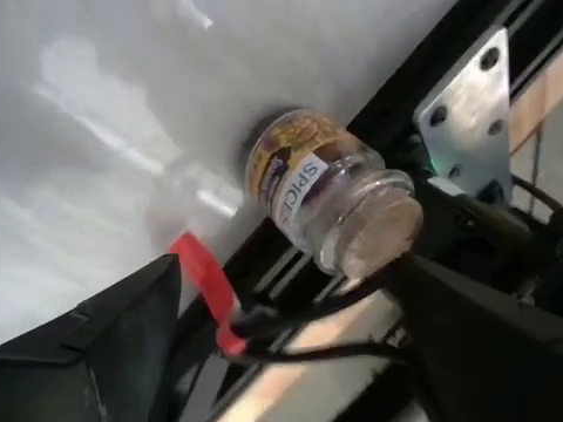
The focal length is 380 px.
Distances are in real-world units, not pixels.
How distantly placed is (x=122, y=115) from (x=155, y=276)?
46 millimetres

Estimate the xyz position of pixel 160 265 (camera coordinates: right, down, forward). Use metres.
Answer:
(-0.031, 0.014, 0.095)

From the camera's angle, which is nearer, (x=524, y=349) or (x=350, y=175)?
(x=524, y=349)

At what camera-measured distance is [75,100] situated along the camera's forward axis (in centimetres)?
9.3

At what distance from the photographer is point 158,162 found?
11.8 cm

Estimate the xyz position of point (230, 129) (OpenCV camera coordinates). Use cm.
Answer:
(-1.7, -2.7, 12.7)

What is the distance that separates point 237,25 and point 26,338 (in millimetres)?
93

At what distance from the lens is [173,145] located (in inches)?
4.62

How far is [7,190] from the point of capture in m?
0.095

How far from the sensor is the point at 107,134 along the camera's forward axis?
0.337 ft

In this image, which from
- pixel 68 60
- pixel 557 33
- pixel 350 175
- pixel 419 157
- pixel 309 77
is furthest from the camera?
pixel 557 33

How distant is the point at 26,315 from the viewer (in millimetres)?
120

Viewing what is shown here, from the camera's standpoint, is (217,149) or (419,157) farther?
(419,157)

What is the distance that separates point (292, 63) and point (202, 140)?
0.040m

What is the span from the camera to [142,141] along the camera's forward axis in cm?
11.0

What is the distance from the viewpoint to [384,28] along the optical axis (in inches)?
5.63

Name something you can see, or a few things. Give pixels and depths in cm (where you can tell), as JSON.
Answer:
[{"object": "round tan-topped spice jar", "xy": [329, 189], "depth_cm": 11.0}, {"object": "black cable", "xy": [299, 353]}, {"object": "red strip", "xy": [207, 287], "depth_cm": 13.3}]

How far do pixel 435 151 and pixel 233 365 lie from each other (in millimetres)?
136
